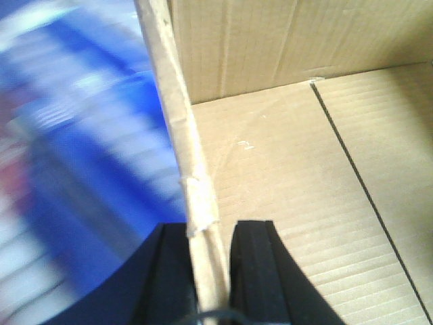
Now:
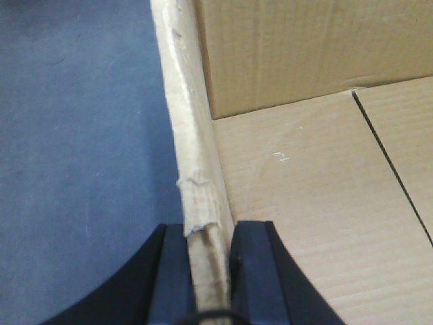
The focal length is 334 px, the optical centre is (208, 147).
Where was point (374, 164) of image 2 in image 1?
[332, 152]
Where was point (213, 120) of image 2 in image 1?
hidden
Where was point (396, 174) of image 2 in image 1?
[351, 161]
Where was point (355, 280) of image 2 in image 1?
[316, 262]
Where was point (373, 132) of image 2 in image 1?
[331, 121]
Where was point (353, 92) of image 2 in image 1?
[312, 82]
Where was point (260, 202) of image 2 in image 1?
[226, 190]
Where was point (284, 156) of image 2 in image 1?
[248, 145]
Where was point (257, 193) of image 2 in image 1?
[223, 181]
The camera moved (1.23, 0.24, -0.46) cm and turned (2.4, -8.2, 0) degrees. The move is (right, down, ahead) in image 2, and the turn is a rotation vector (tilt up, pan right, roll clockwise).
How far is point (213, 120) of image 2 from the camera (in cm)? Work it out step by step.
Same point in image 1: hidden, so can't triangulate
Depth ≈ 33.9 cm
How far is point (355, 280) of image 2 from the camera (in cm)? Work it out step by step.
Same point in image 1: (316, 262)
Lens distortion: small
With the camera's turn undone = (316, 262) rotated by (-2.4, 8.2, 0) degrees = (374, 285)
Disparity in x = 374 - 355 = 19 px
Pixels from centre = 374 - 208 = 166 px
Depth = (focal length × move right - pixels from centre × move ahead) / disparity = (334 × 1.23 - 166 × (-0.46)) / 19 = (410.82 - (-76.36)) / 19 = 487.18 / 19 = 25.6 cm
